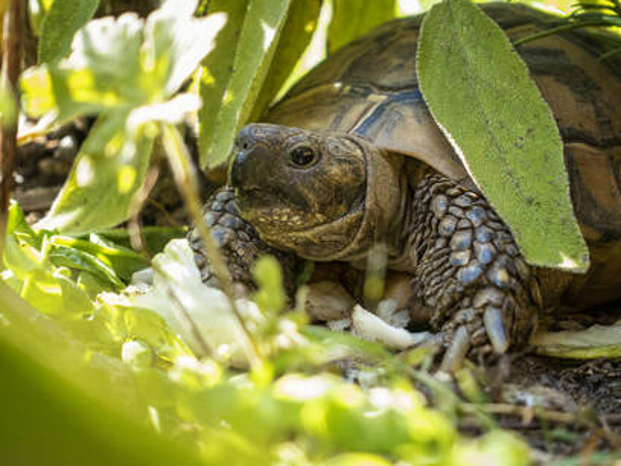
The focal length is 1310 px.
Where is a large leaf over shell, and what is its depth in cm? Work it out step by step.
Pixel: (499, 128)
Opposite edges: (439, 6), (570, 268)
Span in pixels = sqrt((570 - 439)^2 + (268 - 6)^2) = 293 px
Actual span: about 8.0 cm
Depth = focal length * actual span / span in pixels = 1310 * 8.0 / 293 = 35.8 cm
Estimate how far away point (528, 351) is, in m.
0.358
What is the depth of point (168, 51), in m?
0.252
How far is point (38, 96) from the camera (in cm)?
25.5
